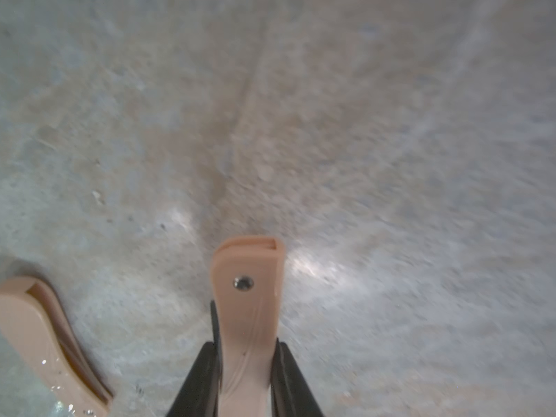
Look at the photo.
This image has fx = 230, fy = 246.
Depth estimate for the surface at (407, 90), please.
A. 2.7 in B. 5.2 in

A.

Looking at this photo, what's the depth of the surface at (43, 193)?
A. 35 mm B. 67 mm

B.

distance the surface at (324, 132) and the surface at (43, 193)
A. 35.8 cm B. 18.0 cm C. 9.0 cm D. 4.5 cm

C.

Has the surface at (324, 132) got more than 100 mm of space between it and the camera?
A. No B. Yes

A.

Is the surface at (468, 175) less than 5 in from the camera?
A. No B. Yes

B.

